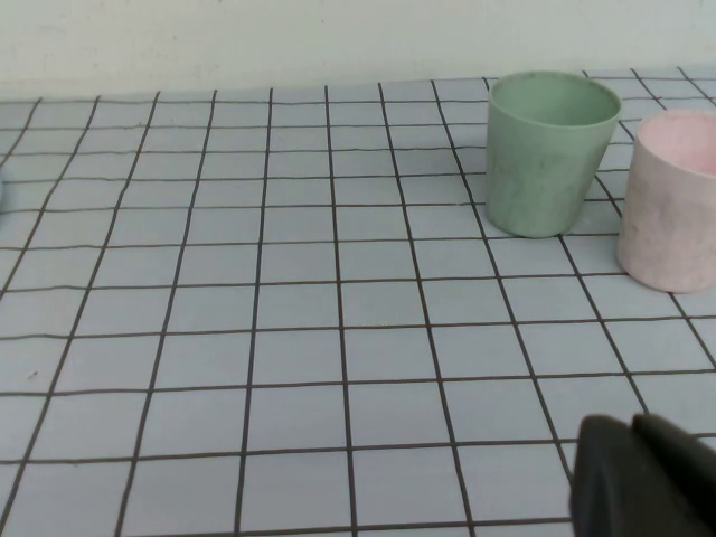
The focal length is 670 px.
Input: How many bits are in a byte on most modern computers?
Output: Eight bits
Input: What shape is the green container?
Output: It is round with an open top and tapers to a narrower base.
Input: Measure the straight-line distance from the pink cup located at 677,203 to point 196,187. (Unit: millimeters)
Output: Roughly 276 mm
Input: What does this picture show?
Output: A green cup and a pink cup stand on a white tiled surface with dark grid lines, with a dark blurry object in the lower right corner.
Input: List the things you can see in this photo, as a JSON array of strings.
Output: ["green cup", "pink cup", "white tiled surface with dark grid lines", "pale wall", "dark blurry object at the lower right", "small part of a pale bluish object at the left edge"]
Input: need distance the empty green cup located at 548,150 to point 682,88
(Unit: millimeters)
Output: Roughly 275 mm
